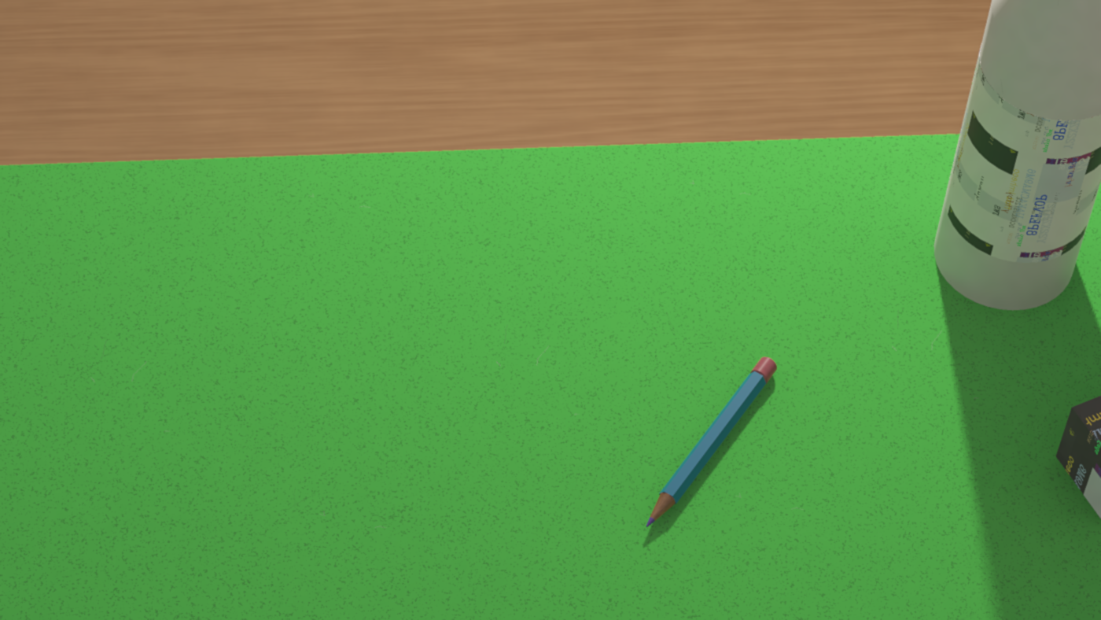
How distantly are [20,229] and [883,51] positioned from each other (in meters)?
1.156

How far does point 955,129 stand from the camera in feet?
7.806

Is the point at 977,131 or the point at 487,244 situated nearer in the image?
the point at 977,131

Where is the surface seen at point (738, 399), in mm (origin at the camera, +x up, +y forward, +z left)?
(-46, 1392, -97)

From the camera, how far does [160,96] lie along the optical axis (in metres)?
2.364

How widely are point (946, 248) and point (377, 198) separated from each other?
0.309 meters

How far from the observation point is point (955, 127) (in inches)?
93.71

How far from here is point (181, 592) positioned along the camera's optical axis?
1318 millimetres

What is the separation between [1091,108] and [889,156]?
0.201m

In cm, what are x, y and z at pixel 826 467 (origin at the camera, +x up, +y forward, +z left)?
(-8.0, 138.0, -14.1)

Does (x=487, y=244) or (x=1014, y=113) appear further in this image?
(x=487, y=244)

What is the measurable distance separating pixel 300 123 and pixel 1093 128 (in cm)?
112.2

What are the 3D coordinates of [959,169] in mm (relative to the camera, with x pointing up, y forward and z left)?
(73, 1405, -212)

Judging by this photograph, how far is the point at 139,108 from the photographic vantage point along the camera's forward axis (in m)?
2.354

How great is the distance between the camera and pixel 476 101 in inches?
93.53

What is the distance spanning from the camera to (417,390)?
1399mm

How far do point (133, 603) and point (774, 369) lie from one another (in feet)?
1.149

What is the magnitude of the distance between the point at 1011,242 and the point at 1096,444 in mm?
123

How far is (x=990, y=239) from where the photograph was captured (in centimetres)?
141.1

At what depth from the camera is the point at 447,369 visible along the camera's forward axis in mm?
1408
